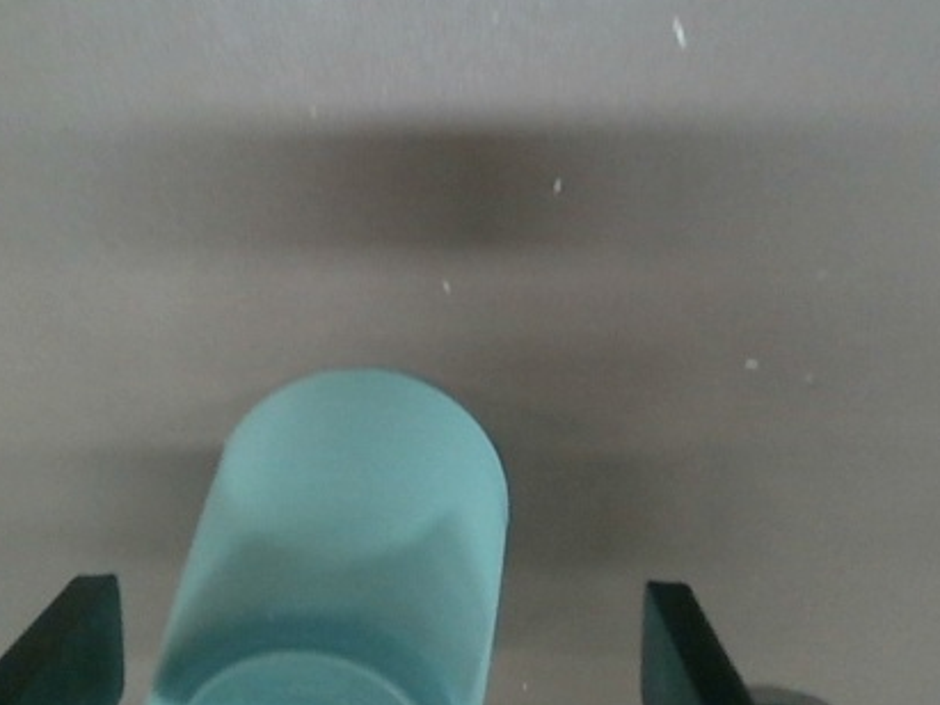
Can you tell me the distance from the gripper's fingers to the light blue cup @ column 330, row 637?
Around 1.2 inches to the light blue cup @ column 330, row 637.
